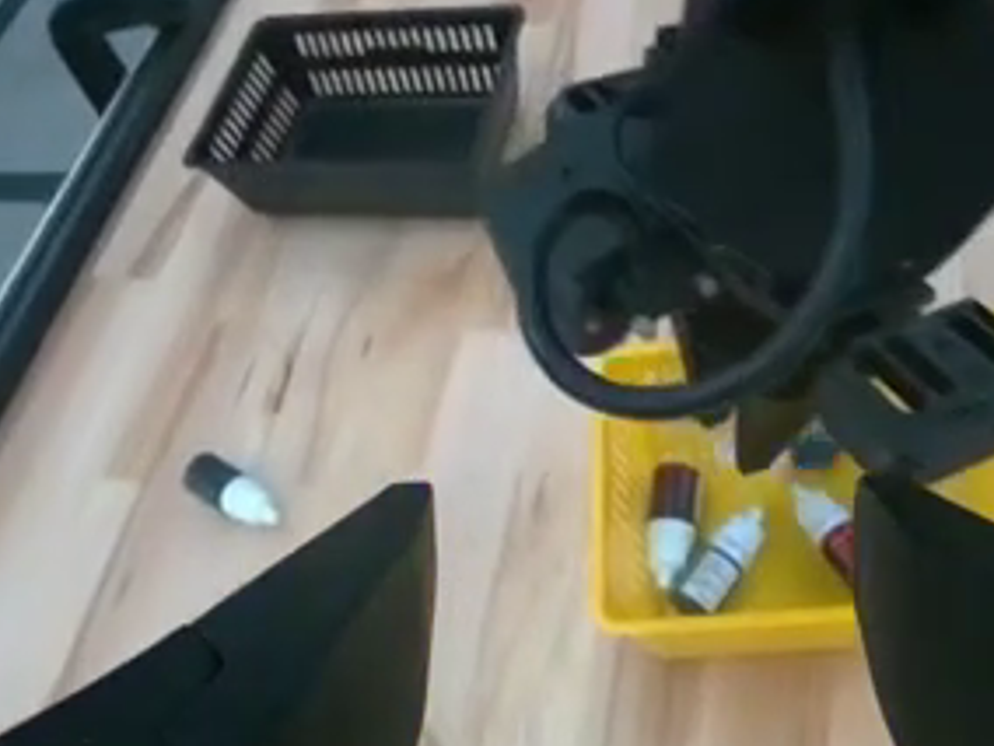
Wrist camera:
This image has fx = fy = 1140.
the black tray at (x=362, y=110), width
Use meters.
0.161m.

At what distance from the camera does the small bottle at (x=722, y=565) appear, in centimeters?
41.4cm.

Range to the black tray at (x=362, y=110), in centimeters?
63.5cm.

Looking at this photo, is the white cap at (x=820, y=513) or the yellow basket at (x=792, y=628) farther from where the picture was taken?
The white cap.

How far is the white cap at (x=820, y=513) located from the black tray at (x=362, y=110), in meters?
0.352m.

